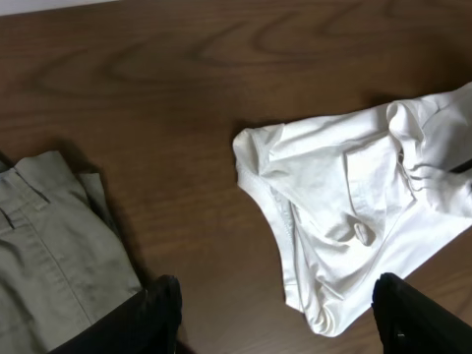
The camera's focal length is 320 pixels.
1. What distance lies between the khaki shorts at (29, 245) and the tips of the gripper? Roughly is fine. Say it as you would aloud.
twenty-seven centimetres
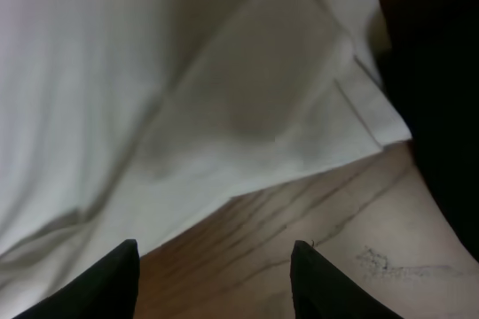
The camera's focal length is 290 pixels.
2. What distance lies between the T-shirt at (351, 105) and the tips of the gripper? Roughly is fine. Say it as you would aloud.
eight centimetres
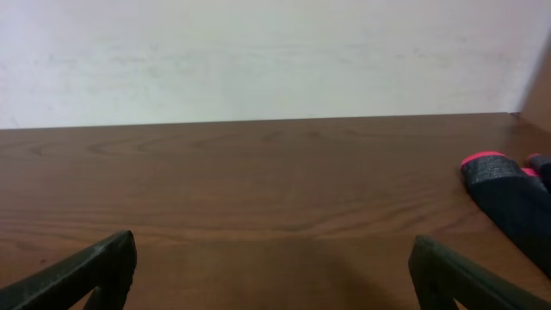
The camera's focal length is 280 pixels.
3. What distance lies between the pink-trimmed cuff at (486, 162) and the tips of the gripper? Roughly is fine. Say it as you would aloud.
thirty-nine centimetres
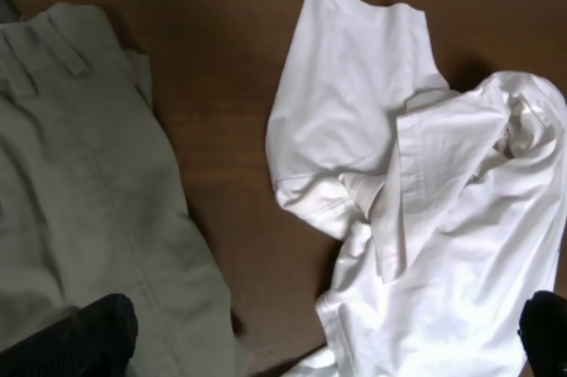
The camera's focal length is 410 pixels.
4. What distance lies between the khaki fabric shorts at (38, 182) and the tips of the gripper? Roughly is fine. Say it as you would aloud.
twenty-two centimetres
